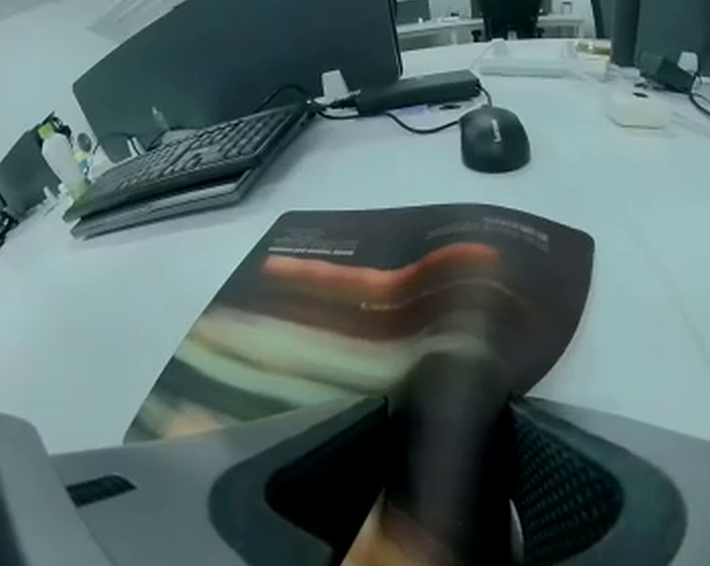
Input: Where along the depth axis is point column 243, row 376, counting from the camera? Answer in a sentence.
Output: Point column 243, row 376 appears at a camera distance of 15.9 cm.
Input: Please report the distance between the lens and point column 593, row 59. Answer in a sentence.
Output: Looking through the camera, point column 593, row 59 is about 31.3 cm away.
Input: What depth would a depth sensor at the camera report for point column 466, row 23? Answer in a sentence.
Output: From the viewpoint of this photo, point column 466, row 23 is 185.3 cm away.
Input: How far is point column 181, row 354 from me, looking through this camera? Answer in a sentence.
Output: Relative to the camera, point column 181, row 354 sits at a depth of 18.6 cm.
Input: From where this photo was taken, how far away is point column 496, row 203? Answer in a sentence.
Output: Point column 496, row 203 lies at roughly 19.2 cm from the camera.
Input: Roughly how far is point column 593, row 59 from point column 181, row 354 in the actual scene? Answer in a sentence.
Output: The actual distance between point column 593, row 59 and point column 181, row 354 is close to 63.9 cm.
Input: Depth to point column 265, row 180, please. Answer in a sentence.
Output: Relative to the camera, point column 265, row 180 sits at a depth of 32.9 cm.
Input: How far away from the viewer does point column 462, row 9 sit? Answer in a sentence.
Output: By my estimate, point column 462, row 9 is 224.5 cm from the camera.
